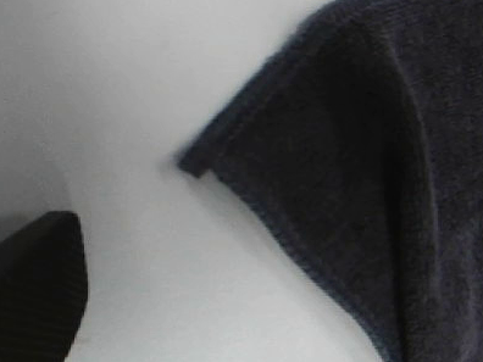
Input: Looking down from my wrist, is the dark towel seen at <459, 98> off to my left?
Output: No.
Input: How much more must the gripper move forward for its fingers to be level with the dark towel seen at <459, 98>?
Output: 66 millimetres ahead.
